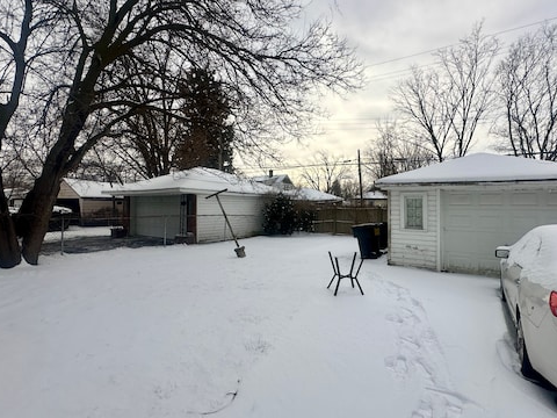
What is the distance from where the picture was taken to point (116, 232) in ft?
57.4

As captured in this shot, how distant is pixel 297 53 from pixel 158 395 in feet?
26.6

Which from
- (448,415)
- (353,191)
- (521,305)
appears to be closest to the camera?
(448,415)

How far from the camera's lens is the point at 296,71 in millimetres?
8845

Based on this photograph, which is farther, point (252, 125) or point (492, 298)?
point (252, 125)

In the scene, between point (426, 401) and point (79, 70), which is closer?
point (426, 401)

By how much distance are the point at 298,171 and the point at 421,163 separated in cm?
1770

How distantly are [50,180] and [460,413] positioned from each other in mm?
11003

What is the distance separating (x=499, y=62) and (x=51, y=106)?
22.0m

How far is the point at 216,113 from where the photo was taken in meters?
9.21

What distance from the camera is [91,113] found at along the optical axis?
10088 mm

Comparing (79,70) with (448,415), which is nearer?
(448,415)

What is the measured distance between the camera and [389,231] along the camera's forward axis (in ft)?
30.8

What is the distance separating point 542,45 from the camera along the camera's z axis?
16934 millimetres

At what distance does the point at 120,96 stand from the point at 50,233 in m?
13.7

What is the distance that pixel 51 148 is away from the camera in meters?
9.84

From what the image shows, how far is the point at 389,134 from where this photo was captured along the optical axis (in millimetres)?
28277

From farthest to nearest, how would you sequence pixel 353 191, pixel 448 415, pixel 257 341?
1. pixel 353 191
2. pixel 257 341
3. pixel 448 415

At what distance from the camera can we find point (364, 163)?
31158mm

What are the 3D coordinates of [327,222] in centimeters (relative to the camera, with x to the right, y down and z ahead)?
(291, 77, 1947)

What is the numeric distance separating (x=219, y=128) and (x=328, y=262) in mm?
4913

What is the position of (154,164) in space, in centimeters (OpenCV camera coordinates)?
(-796, -291, 2245)

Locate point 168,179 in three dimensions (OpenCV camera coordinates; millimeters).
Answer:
(-5372, -1468, 17042)
